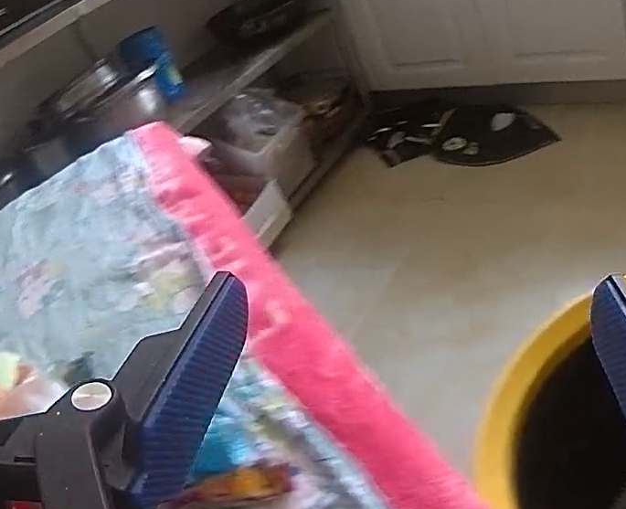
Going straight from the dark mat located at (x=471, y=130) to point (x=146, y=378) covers 1.54m.
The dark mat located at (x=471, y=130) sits 1.52m from the camera.
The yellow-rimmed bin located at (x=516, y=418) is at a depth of 0.32m.
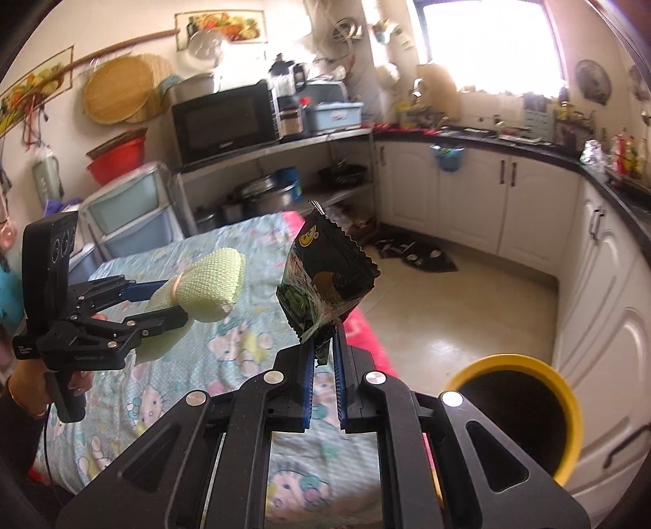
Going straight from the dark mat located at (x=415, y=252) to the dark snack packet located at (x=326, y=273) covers 1.52m.
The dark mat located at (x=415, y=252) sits 1.49m from the camera.
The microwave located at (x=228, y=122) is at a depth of 0.78m.
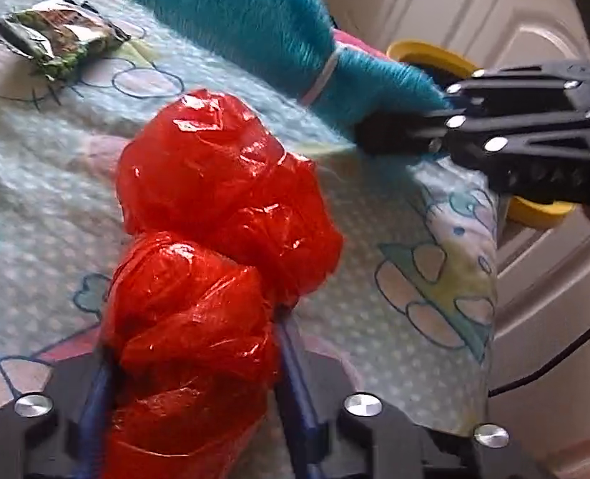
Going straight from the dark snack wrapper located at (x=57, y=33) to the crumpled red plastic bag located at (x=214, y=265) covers 0.17m.
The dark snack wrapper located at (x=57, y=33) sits 0.18m from the camera.
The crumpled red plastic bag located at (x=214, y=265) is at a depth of 0.10m.
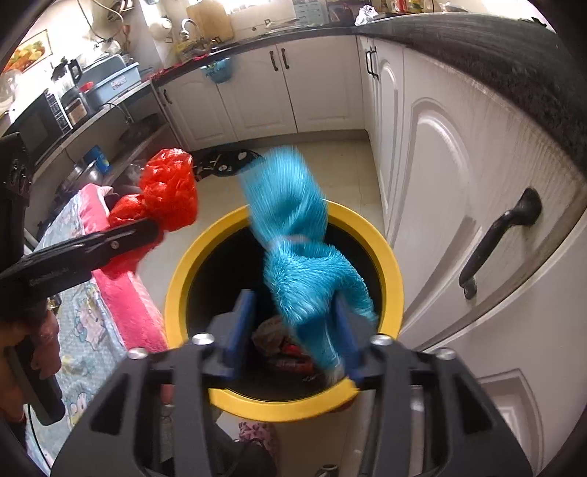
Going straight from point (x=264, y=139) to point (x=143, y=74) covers 1.03m.
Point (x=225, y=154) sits 1.45m from the camera.
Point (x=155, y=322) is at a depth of 0.20m.
